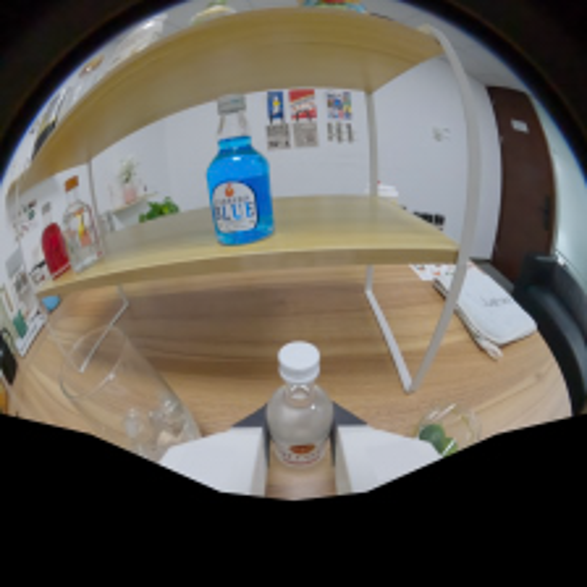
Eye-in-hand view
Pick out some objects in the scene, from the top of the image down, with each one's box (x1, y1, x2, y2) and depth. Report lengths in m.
clear glass bottle: [207, 94, 275, 246]; 0.114 m
green potted plant: [139, 197, 181, 223]; 1.165 m

